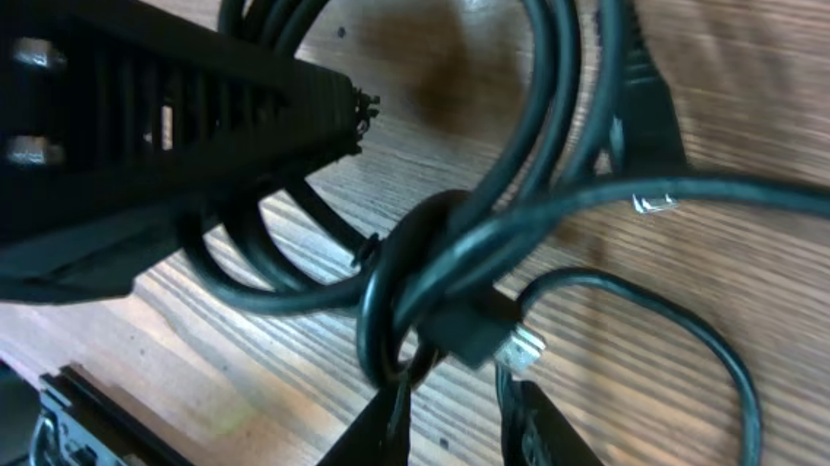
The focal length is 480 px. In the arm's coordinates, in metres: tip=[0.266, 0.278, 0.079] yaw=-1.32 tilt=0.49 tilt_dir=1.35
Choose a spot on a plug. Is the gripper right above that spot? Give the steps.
Plug: pixel (475, 329)
Going straight down, the gripper lands at: (505, 351)
Gap right in the picture ≈ -0.005 m
Gap up in the picture ≈ 0.008 m
Picture right, in the arm's axes = (cos(yaw), sin(yaw)) = (cos(-1.32), sin(-1.32)) = (0.248, -0.969)
Picture up, in the arm's axes = (-sin(yaw), cos(yaw)) = (0.969, 0.248)
Move = gap right × picture right + gap up × picture up = -0.005 × (0.248, -0.969) + 0.008 × (0.969, 0.248) = (0.007, 0.007) m
Goal = tip + move = (0.266, 0.278) + (0.007, 0.007) = (0.273, 0.285) m
Distance to move = √(0.007² + 0.007²) = 0.010 m
Lined up (within 0.02 m)? 0.010 < 0.02, so yes
